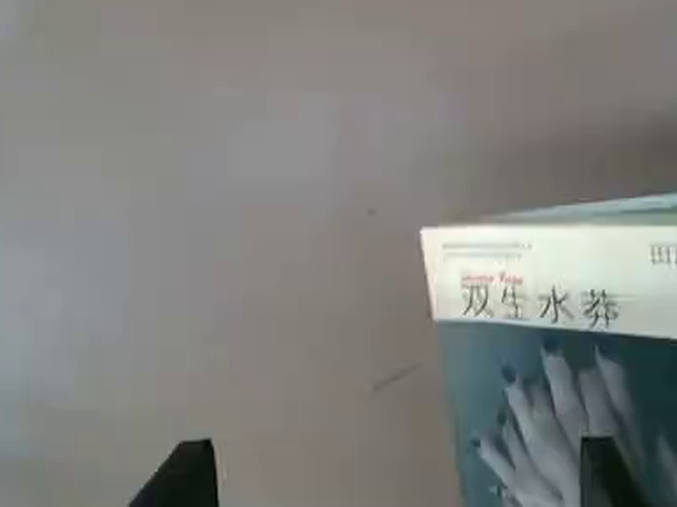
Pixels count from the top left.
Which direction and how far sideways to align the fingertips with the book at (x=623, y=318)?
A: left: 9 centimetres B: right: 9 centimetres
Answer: B
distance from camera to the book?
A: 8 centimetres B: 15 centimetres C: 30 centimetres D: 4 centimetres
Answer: C
